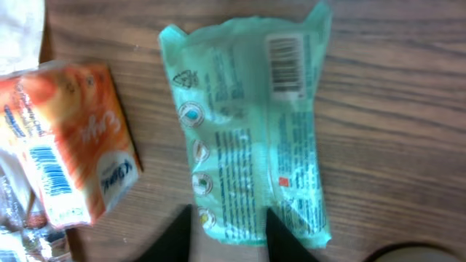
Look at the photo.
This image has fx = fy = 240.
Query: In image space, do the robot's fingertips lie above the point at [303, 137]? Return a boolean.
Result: False.
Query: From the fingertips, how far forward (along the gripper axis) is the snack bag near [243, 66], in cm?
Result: About 3.2 cm.
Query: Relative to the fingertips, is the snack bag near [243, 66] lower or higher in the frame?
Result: Higher.
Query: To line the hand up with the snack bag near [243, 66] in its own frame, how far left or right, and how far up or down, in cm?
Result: Right: 0.5 cm; up: 5.4 cm.
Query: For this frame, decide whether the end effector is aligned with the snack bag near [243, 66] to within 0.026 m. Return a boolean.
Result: False
